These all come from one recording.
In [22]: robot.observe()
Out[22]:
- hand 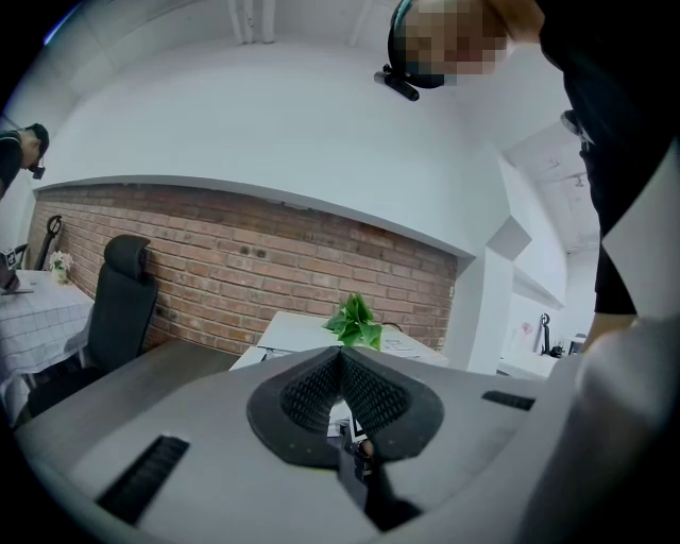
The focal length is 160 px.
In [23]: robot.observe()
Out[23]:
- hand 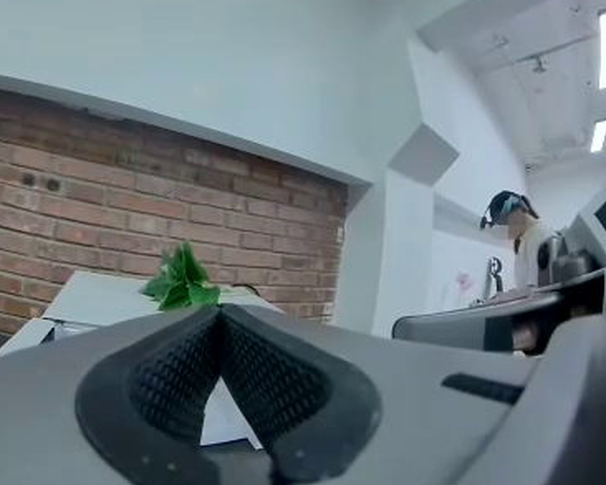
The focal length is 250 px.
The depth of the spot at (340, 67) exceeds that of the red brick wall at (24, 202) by 51.6 centimeters.
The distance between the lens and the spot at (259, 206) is 82.3 centimeters.
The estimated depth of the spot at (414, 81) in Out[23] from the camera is 85.8 centimeters.
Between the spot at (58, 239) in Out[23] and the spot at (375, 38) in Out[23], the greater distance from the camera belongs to the spot at (375, 38) in Out[23].
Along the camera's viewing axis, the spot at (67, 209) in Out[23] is 44.4 centimeters out.
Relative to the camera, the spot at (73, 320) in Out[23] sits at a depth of 23.4 centimeters.
